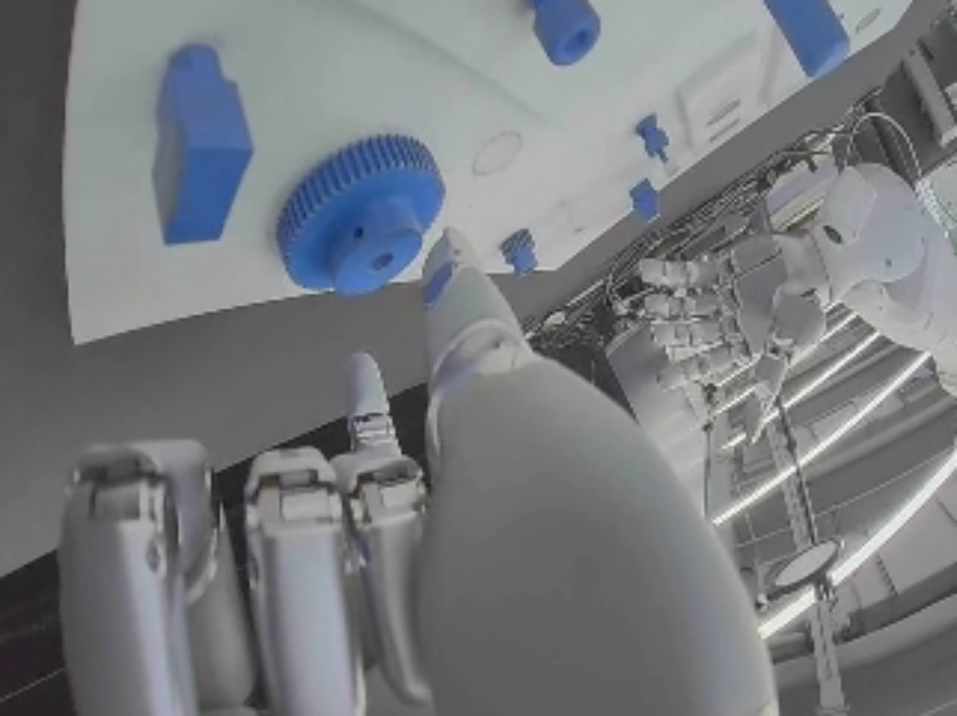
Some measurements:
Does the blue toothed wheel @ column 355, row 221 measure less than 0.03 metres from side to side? nope
